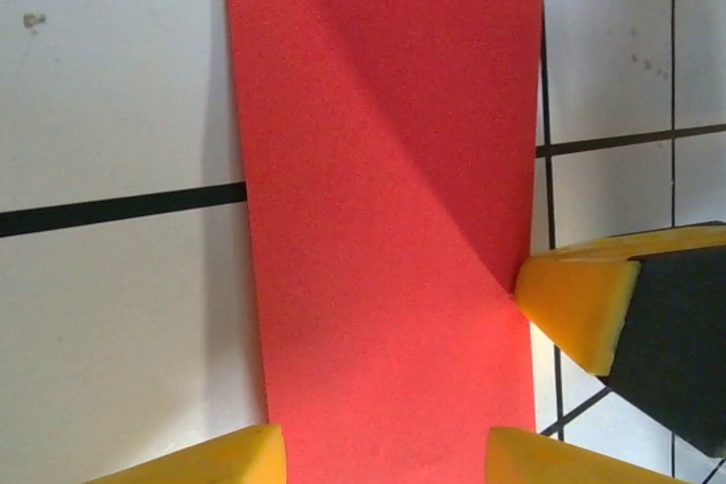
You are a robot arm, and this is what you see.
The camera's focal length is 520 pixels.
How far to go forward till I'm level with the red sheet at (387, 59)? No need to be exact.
0.07 m
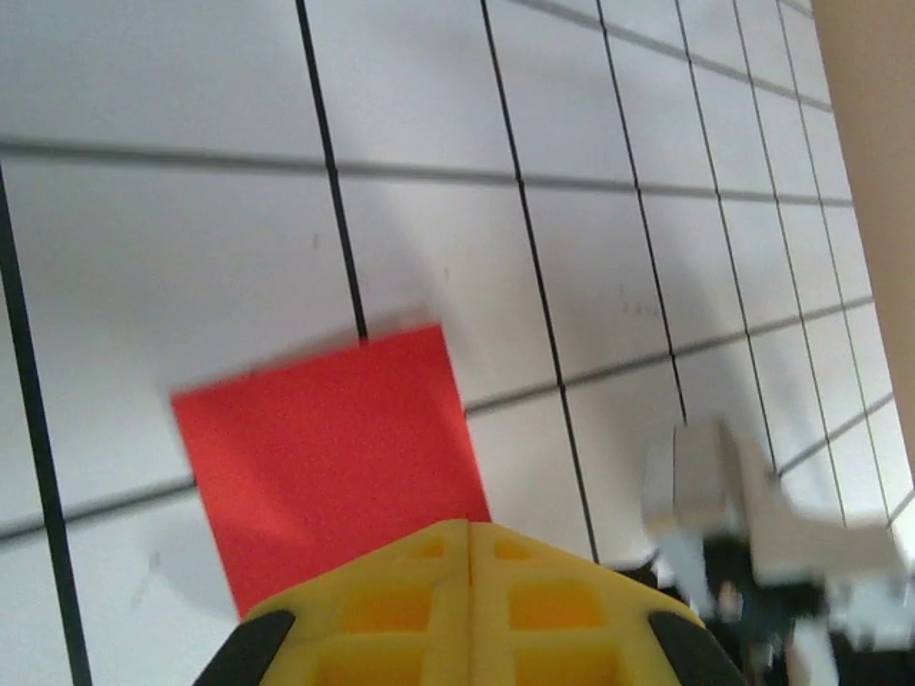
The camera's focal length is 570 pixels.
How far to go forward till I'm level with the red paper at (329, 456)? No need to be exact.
0.09 m
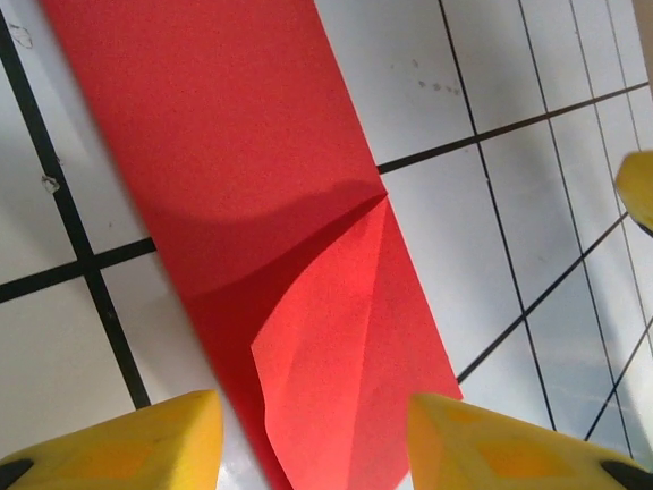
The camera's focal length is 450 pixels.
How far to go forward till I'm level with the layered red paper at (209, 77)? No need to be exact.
0.08 m
